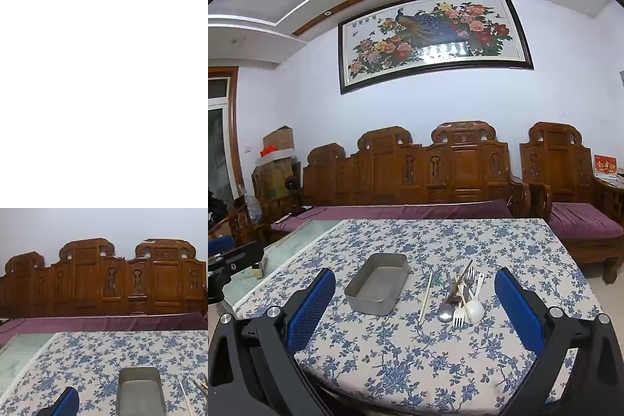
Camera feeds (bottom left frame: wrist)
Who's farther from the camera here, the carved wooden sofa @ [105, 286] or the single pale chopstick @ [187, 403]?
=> The carved wooden sofa
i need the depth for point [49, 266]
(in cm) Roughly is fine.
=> 177 cm
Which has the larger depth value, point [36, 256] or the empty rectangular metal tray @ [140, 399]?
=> Point [36, 256]
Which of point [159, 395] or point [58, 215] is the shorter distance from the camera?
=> Point [159, 395]
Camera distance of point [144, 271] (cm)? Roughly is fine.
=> 155 cm
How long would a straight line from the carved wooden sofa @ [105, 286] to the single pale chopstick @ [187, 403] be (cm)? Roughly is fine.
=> 130 cm
